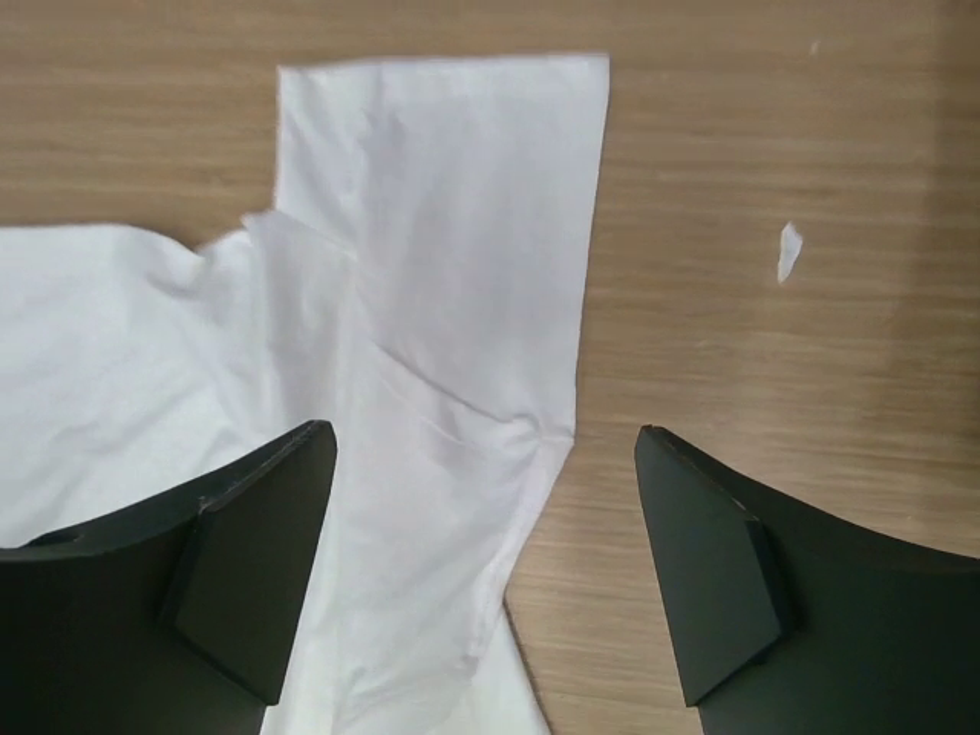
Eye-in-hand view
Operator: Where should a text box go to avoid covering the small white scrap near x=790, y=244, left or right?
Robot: Left.
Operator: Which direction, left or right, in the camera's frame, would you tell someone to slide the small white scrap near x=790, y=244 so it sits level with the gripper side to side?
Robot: Left.
